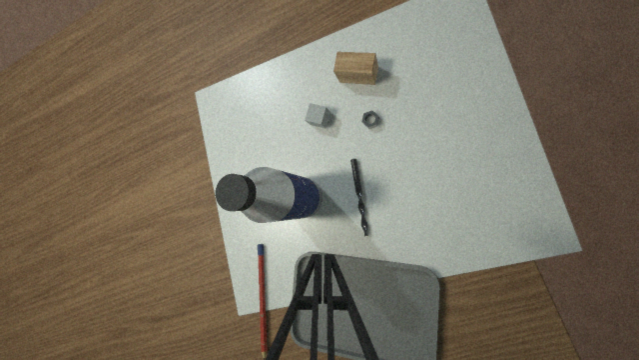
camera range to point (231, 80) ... 44.6 centimetres
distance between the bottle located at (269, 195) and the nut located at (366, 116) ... 18.3 centimetres
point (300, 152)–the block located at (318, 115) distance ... 5.8 centimetres
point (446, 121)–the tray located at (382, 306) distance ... 23.4 centimetres
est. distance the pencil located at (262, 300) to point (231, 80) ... 31.9 centimetres
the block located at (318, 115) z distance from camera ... 37.7 centimetres
